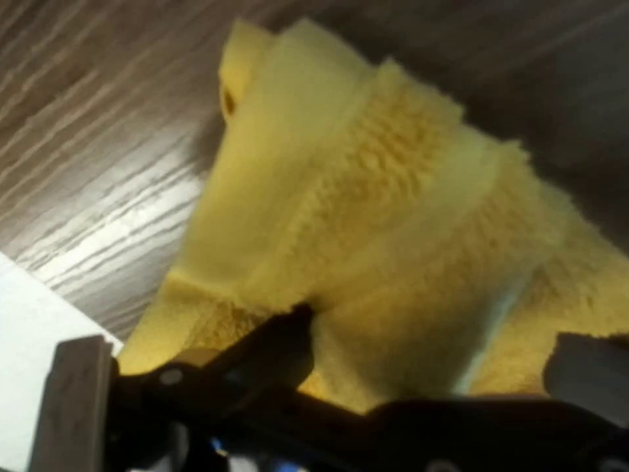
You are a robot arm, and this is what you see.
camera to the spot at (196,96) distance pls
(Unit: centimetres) approximately 11.3 cm
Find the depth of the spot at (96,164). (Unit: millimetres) approximately 131 mm
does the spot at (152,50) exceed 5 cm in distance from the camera yes
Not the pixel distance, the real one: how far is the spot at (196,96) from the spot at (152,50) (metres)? approximately 0.013 m
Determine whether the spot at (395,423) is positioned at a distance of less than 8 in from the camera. yes
